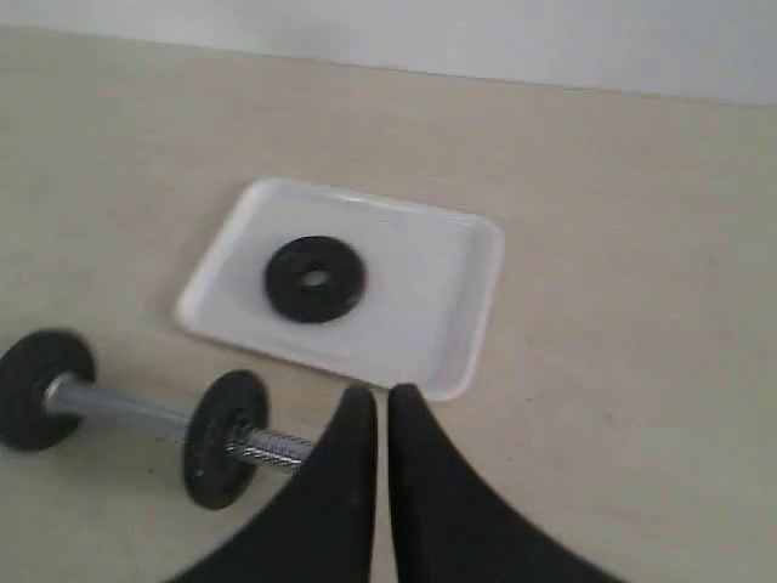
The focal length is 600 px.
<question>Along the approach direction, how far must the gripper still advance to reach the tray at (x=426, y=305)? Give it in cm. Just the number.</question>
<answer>37.0</answer>
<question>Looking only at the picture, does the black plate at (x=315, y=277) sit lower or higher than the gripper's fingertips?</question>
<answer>Higher.</answer>
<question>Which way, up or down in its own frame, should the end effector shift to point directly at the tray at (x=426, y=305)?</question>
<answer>down</answer>
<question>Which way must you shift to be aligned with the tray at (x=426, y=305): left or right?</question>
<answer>right</answer>
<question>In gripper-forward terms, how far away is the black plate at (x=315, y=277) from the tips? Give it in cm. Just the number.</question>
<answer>40.1</answer>
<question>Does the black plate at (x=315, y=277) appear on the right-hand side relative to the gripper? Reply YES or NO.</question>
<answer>NO.</answer>
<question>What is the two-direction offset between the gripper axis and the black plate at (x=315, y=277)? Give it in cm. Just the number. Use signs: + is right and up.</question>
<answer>(-6.1, -12.3)</answer>
